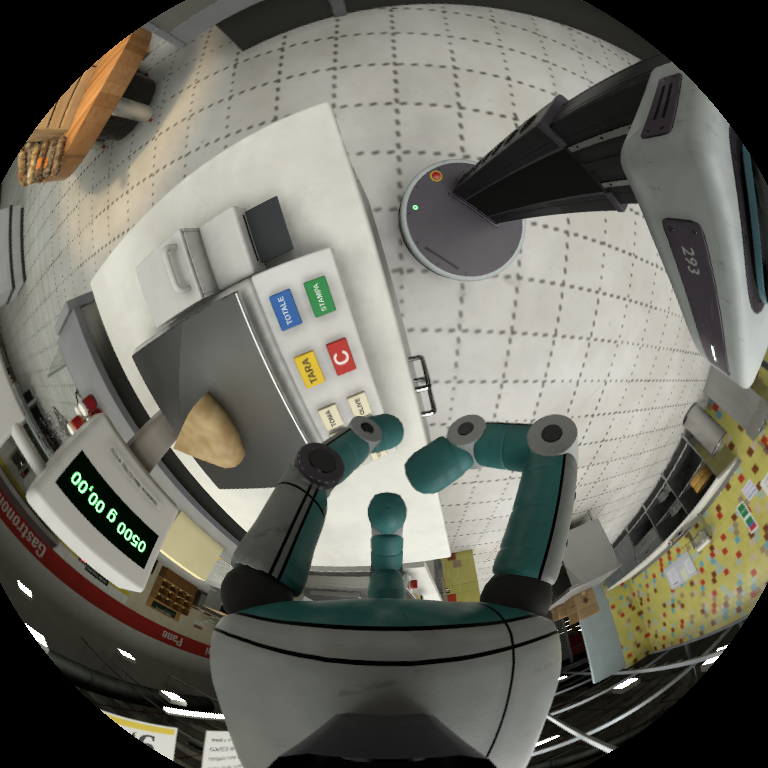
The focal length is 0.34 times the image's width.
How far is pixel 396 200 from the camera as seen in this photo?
38.69 inches

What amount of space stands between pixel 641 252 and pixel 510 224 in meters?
1.189

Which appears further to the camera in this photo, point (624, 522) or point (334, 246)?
point (624, 522)

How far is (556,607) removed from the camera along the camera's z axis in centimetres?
203.3

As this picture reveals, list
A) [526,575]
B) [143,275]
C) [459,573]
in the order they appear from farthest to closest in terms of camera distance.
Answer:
[459,573] → [143,275] → [526,575]

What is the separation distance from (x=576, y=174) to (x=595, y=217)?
3.953 feet

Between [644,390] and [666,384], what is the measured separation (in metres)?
0.400

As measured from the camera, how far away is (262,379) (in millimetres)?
327

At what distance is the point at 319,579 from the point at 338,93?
2.251 m

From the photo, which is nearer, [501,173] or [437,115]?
[501,173]

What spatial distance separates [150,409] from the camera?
1.636 ft

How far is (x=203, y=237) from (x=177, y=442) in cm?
31.5

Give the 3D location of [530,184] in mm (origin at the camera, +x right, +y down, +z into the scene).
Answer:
(328, -446, 396)

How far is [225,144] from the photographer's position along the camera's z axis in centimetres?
77.0

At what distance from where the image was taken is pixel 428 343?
1326mm

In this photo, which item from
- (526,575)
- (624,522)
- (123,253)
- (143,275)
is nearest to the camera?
(526,575)

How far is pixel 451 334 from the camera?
129.7 centimetres

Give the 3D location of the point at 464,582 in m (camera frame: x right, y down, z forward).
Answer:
(0.867, 2.137, 2.144)

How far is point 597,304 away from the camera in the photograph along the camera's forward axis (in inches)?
45.08

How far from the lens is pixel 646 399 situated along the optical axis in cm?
145.6

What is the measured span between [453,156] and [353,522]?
4.969 ft

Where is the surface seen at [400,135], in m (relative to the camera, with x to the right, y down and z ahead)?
(0.076, -1.144, 0.810)
